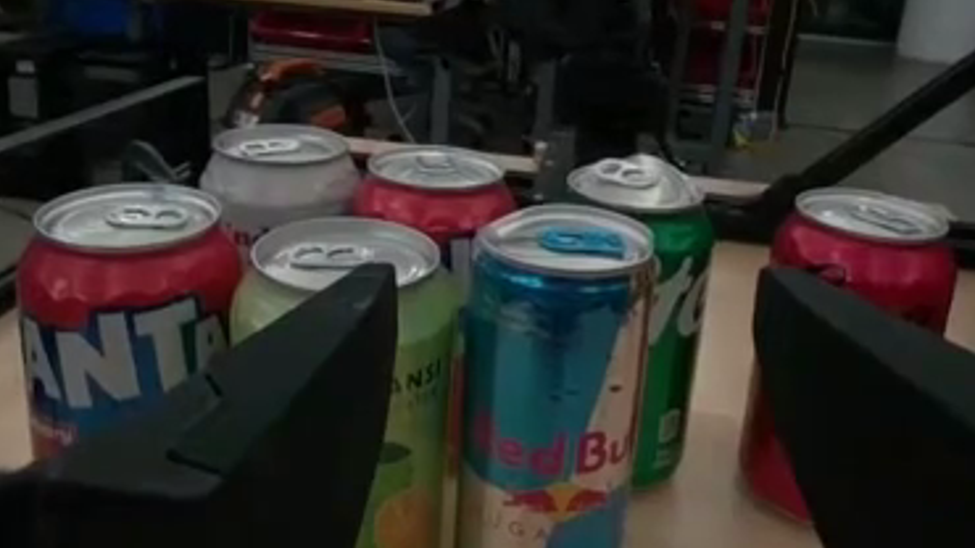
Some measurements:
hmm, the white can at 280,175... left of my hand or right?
left
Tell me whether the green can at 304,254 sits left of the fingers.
Yes
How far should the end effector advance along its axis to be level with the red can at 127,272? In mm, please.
122
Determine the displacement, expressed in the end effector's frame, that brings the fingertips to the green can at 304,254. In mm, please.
left: 70, then down: 56, then forward: 129
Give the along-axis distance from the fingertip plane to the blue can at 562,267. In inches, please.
4.2
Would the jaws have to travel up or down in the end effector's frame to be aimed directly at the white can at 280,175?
down
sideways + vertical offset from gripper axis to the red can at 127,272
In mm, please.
left: 120, then down: 59
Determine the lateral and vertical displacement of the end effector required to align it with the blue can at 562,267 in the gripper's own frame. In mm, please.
right: 4, then down: 48
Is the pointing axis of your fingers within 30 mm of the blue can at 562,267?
No
